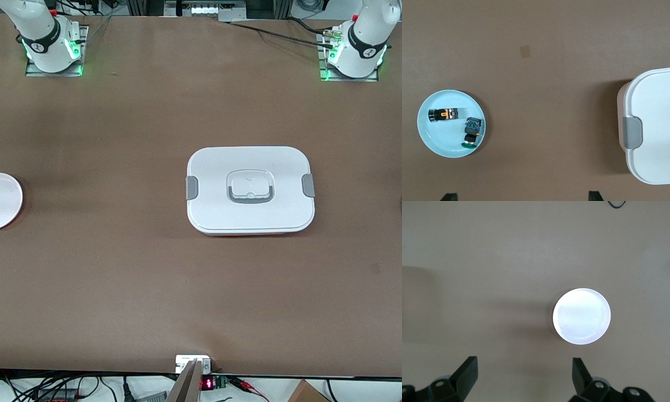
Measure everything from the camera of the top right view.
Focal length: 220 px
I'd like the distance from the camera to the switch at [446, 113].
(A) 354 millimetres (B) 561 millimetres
B
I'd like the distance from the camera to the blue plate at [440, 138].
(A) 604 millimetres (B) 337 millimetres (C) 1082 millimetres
A
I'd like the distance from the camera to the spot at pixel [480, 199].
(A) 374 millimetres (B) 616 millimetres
B
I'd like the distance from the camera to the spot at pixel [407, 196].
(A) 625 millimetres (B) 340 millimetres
A
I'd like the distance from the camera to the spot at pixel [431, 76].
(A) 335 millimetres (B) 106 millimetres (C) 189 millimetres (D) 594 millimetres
D
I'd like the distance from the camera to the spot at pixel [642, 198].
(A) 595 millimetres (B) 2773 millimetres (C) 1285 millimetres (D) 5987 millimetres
A
